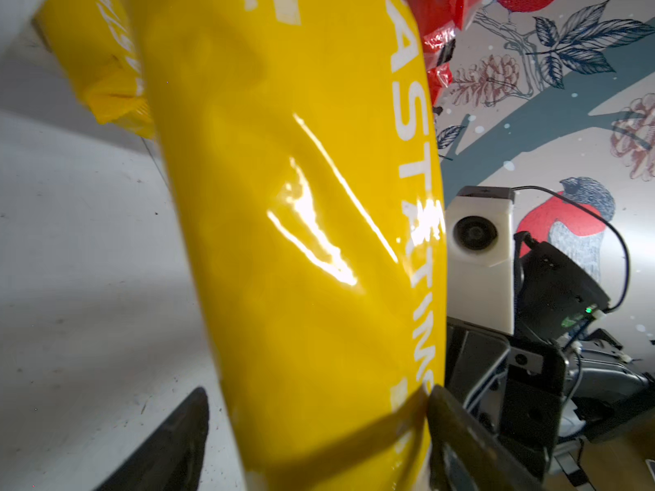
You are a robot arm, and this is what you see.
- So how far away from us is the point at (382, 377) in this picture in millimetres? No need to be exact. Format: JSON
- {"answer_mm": 73}
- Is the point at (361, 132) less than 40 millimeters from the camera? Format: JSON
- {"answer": false}
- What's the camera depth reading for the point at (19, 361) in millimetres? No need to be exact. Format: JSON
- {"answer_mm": 183}
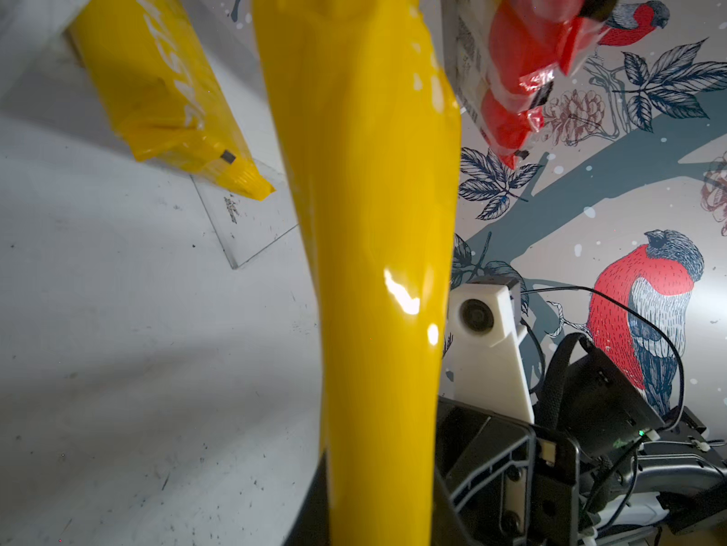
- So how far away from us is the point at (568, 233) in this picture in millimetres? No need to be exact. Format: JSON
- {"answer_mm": 633}
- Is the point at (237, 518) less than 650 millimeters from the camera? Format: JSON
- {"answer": true}
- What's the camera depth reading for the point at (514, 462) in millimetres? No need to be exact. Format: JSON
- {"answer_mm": 153}
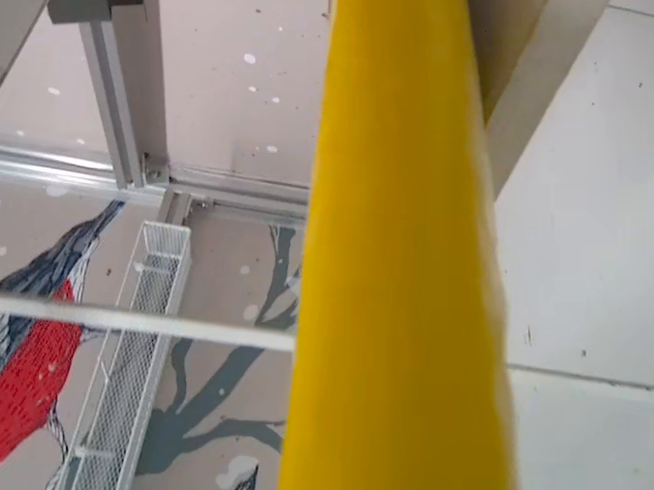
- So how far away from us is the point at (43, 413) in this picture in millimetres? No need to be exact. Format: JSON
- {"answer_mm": 765}
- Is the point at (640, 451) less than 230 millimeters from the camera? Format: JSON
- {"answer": false}
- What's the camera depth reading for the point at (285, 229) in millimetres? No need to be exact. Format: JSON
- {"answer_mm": 877}
